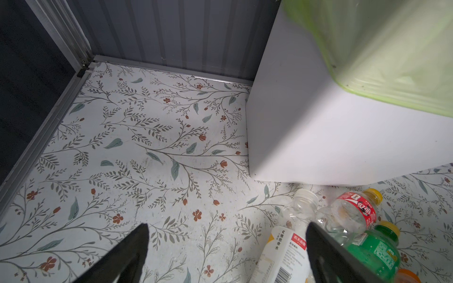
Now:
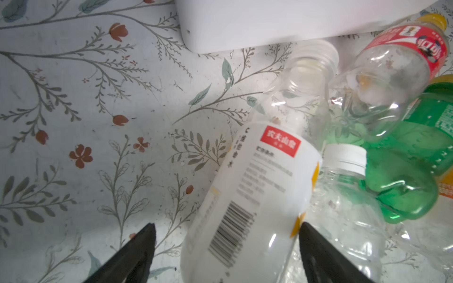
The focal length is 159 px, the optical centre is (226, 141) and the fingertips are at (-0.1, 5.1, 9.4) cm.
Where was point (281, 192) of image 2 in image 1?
[301, 265]
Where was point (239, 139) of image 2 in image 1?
[279, 235]
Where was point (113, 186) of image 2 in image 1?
[206, 234]
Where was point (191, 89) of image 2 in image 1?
[249, 195]
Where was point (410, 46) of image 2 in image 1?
[354, 204]
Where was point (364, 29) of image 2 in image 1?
[340, 185]
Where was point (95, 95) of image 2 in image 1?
[209, 188]
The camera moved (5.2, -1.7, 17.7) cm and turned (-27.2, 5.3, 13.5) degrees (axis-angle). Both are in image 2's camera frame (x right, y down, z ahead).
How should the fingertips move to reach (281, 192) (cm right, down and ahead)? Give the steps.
In image 1: (301, 265)
Lens distortion: small, but non-square pixels can throw off triangulation
Estimated depth ≈ 8.9 cm
Right of the camera ≈ 3.1 cm
Down from the camera ≈ 2.7 cm
From the fingertips = (right, down, depth) − fingertips = (3.1, 2.7, 8.9) − (-0.1, 5.1, 9.4) = (3.2, -2.4, -0.5) cm
Between the fingers? no
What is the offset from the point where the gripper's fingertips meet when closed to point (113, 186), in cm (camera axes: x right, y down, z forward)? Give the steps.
In image 1: (206, 234)
Lens distortion: small
Corrected for the turn = (206, 234) rotated by (27.2, -5.3, -13.5) degrees = (206, 154)
Disparity in x = 206 − 113 = 93 px
Pixels from centre = 206 − 226 = -20 px
Depth = (focal length × move right − pixels from centre × move ahead) ÷ disparity = (159 × 5.2 − (-20) × 17.7) ÷ 93 = (826.8 − (-354)) ÷ 93 = 1180.8 ÷ 93 = 12.7 cm
Right of the camera ≈ -9.0 cm
Down from the camera ≈ 3.3 cm
From the fingertips = (right, down, depth) − fingertips = (-9.0, 3.3, 12.7) − (-0.1, 5.1, 9.4) = (-8.9, -1.8, 3.3) cm
Between the fingers? no
